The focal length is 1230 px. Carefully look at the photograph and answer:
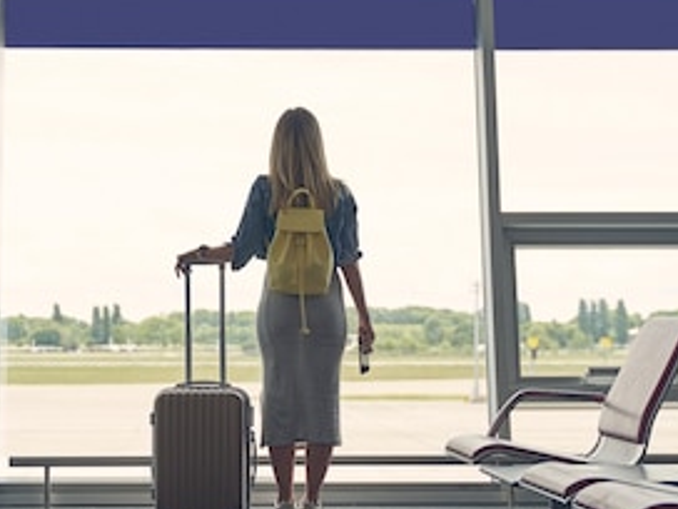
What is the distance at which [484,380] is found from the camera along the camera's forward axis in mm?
5106

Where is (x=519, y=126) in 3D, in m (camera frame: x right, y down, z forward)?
(0.74, -0.53, 5.18)

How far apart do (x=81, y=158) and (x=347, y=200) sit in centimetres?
142

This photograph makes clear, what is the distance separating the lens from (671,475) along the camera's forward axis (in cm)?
353

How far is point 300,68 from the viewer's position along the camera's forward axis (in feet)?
17.3

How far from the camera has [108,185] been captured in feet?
16.9

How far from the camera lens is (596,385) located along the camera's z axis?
4.48m

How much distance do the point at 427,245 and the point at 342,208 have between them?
994 millimetres

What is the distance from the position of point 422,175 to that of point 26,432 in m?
1.99

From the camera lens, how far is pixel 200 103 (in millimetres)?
5247

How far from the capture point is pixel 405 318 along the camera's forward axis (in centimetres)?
523

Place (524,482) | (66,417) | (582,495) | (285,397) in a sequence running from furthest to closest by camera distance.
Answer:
(66,417) → (285,397) → (524,482) → (582,495)

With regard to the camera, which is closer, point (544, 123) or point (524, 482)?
point (524, 482)

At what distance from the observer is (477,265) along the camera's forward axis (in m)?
5.16

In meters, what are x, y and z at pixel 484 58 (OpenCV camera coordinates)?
(0.59, -0.79, 5.08)

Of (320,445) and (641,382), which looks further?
(320,445)

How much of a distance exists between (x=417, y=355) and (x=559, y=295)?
0.63 metres

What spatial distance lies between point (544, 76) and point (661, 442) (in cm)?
159

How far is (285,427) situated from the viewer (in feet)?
13.6

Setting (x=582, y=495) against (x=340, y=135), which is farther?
(x=340, y=135)

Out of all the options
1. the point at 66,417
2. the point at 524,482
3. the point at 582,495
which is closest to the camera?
the point at 582,495

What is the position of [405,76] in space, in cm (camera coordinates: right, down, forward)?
(28, -75, 526)

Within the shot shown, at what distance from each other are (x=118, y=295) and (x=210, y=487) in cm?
136
